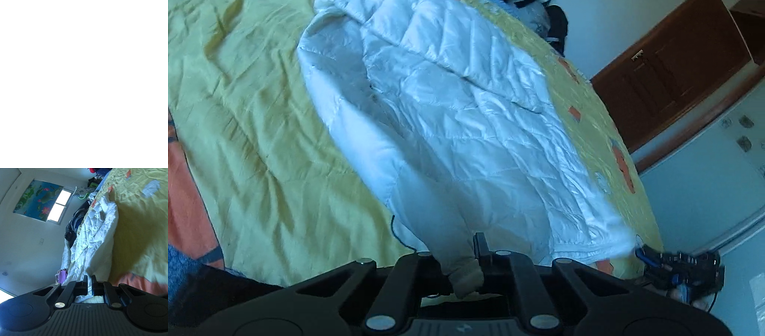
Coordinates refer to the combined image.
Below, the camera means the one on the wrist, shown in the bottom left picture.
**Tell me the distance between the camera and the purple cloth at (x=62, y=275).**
Somewhere near 119.6 centimetres.

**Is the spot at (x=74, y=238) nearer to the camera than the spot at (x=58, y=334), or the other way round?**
It's the spot at (x=58, y=334).

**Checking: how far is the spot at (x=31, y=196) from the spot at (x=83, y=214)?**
Best guess: 228.6 centimetres.

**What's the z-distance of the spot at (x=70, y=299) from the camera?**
It's 6.5 centimetres away.

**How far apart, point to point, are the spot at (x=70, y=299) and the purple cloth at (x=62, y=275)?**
I'd say 119.1 centimetres.

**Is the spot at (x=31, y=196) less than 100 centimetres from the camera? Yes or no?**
No

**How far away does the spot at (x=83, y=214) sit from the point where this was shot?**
The depth is 105.8 centimetres.

